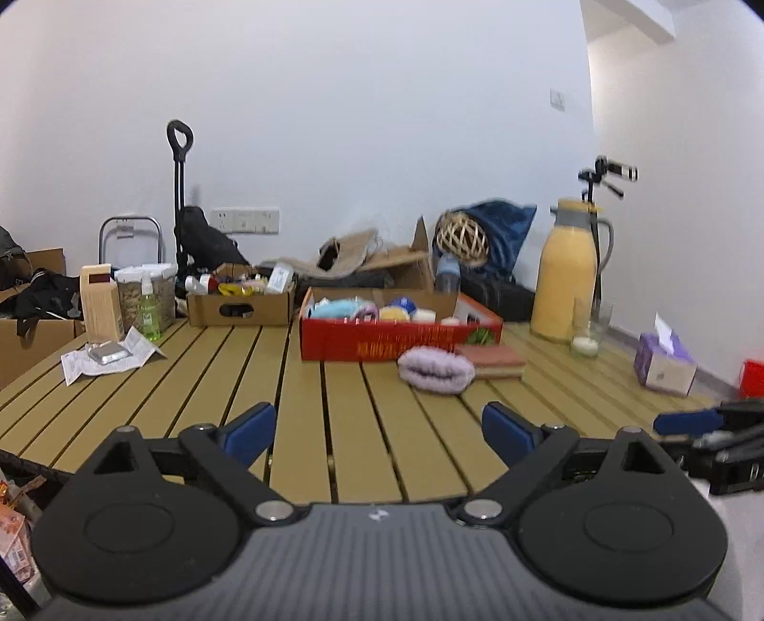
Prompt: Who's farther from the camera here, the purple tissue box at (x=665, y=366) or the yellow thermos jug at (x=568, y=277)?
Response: the yellow thermos jug

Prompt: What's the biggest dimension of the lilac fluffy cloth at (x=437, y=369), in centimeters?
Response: 10.6 cm

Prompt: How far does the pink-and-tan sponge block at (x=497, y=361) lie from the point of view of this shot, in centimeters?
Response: 51.5 cm

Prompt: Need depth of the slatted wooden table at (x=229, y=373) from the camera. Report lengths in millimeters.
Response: 486 mm

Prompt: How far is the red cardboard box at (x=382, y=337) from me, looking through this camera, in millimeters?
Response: 550 mm

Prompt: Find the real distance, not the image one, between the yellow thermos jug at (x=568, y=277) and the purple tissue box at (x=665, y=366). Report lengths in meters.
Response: 0.294 m

